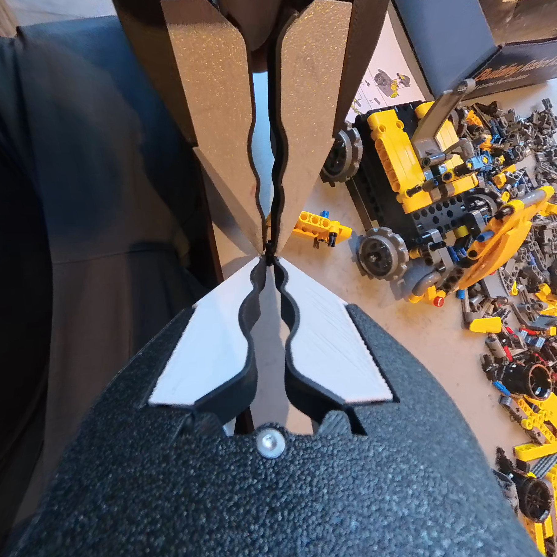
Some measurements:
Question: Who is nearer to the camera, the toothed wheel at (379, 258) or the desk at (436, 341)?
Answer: toothed wheel

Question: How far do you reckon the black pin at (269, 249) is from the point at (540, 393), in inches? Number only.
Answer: 10.6

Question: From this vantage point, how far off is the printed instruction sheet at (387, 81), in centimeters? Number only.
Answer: 23.8

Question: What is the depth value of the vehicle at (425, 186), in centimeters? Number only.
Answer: 17.7

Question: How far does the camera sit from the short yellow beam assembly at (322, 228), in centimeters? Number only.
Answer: 16.9

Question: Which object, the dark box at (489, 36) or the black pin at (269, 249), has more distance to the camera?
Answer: dark box

